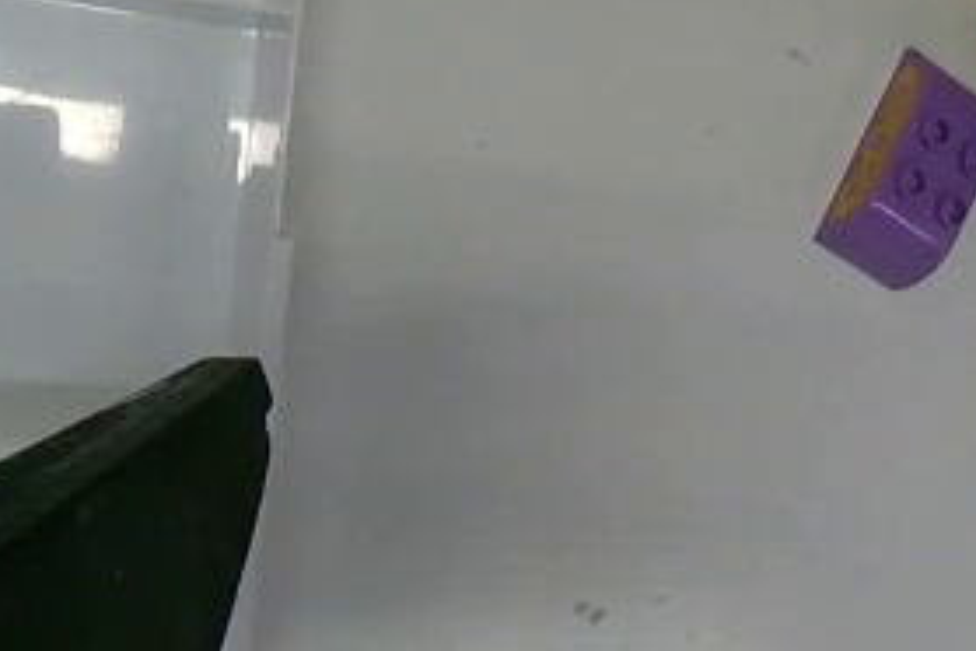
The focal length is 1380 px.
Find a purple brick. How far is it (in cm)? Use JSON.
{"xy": [921, 162], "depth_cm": 38.0}
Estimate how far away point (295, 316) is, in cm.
32.4
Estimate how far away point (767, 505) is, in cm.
38.7
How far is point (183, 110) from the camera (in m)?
0.306
